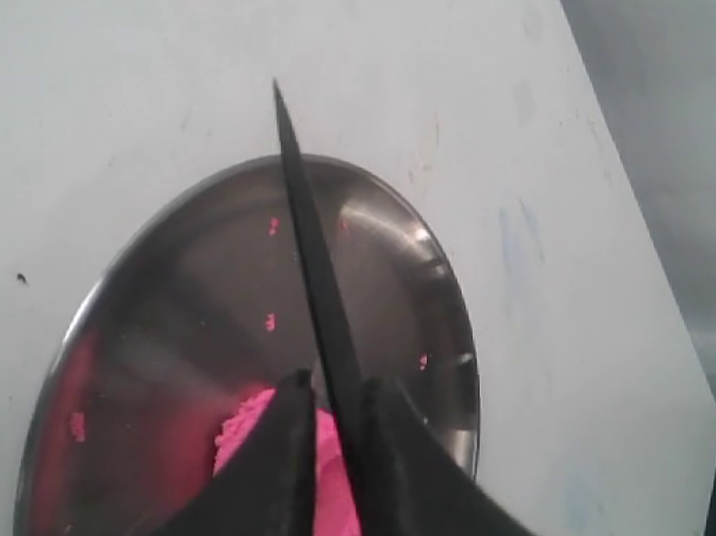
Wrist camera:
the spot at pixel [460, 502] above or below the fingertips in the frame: Below.
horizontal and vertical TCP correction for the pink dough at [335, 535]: Left by 0 millimetres and down by 133 millimetres.
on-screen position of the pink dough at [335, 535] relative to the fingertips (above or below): Below.
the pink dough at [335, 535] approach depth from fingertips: 116 millimetres.
